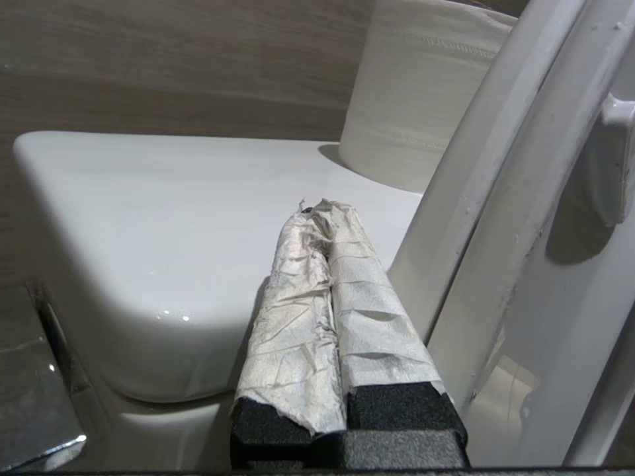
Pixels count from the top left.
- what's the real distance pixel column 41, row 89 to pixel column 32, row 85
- 7 millimetres.
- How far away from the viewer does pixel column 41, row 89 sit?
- 294 millimetres.
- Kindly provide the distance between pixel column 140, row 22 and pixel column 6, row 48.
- 100 millimetres.
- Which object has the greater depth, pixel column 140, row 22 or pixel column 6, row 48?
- Pixel column 140, row 22.
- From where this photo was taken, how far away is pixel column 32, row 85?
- 288 millimetres.
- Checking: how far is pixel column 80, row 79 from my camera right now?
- 310 millimetres.
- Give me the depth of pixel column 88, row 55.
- 307 millimetres.
